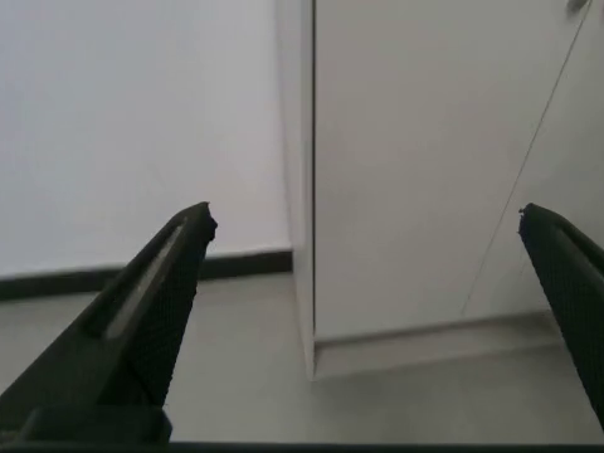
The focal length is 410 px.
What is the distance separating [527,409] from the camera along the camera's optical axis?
1.935 feet

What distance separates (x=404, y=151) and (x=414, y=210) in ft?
0.264

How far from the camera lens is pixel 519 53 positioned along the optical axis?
0.324 m

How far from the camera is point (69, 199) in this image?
2.155ft

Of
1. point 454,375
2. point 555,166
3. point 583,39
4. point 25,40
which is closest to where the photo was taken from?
point 583,39

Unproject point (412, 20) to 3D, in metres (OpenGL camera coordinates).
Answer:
(0.081, 0.151, -0.295)

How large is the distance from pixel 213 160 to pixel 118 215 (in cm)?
18.8

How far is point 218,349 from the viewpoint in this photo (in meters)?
0.673

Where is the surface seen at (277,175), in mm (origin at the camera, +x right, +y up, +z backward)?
(-39, 83, -675)

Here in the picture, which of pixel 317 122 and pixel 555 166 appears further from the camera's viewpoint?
pixel 555 166

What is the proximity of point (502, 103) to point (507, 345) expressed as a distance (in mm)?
469

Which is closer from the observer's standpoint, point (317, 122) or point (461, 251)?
point (317, 122)

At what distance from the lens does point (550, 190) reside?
1.437ft

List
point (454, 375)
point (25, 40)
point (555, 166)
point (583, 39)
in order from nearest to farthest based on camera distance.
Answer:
point (583, 39) < point (555, 166) < point (25, 40) < point (454, 375)

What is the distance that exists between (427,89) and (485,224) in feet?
0.666

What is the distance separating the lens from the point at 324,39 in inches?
11.61

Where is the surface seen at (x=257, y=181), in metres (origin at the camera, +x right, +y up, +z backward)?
(-0.071, 0.073, -0.676)

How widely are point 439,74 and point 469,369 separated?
19.52 inches

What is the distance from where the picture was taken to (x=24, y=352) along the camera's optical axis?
68.1cm

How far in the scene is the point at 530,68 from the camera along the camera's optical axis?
33.5 centimetres

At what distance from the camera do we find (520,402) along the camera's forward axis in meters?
0.597

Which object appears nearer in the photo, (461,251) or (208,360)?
(461,251)

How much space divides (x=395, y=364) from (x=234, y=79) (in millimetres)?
490
